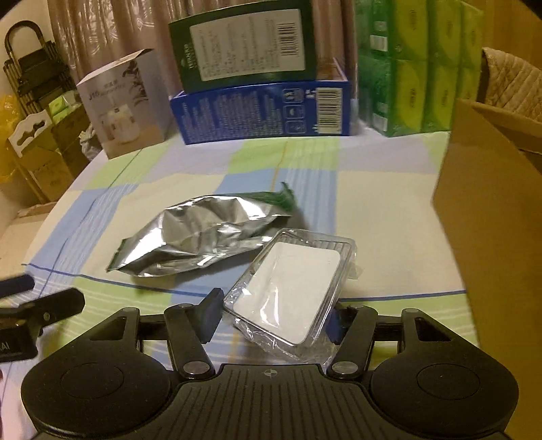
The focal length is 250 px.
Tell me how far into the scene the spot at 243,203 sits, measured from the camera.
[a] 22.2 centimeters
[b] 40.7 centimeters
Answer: a
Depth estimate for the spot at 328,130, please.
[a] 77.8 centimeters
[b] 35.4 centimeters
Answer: b
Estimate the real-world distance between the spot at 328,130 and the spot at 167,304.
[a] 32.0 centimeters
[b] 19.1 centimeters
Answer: a
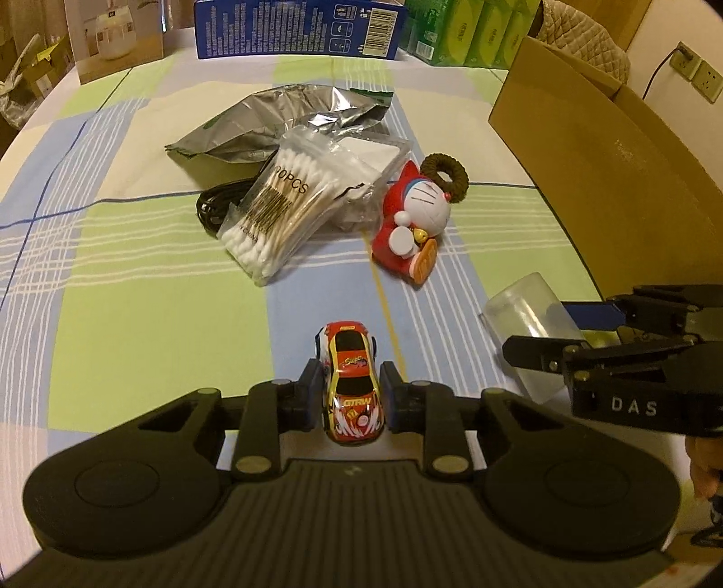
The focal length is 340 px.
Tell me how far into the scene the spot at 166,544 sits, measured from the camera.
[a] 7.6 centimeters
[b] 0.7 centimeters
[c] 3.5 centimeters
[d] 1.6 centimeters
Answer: c
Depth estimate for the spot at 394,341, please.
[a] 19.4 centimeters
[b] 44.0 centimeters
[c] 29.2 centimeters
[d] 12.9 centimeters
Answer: a
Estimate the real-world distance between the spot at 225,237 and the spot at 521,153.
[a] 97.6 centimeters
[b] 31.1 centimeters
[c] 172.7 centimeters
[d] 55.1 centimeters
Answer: b
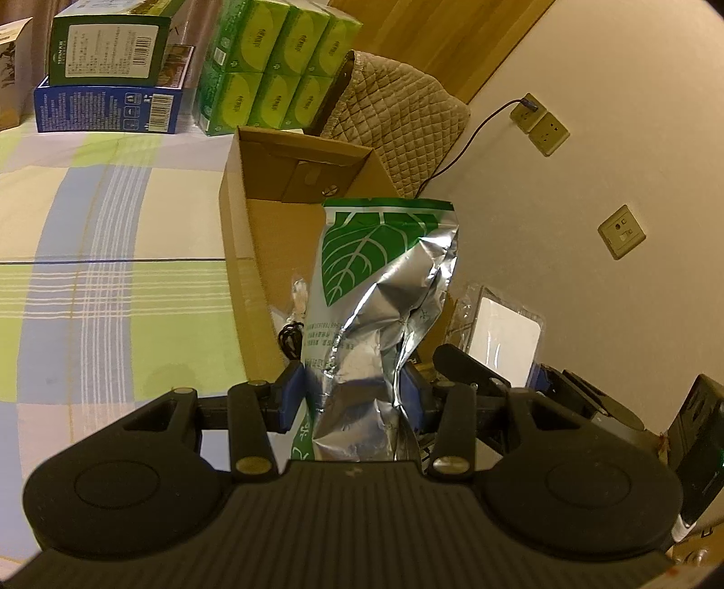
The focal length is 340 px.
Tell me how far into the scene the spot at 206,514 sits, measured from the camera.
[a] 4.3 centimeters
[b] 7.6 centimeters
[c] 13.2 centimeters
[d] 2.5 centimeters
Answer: a
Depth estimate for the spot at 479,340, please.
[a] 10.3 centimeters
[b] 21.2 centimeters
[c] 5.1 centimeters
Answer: b
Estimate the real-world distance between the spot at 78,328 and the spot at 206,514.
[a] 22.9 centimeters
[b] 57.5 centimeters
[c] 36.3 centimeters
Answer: c
